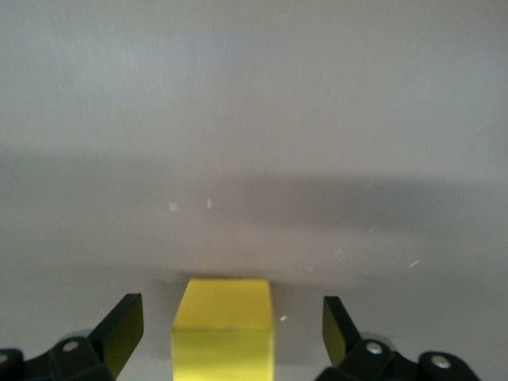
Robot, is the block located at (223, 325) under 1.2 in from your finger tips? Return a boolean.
true
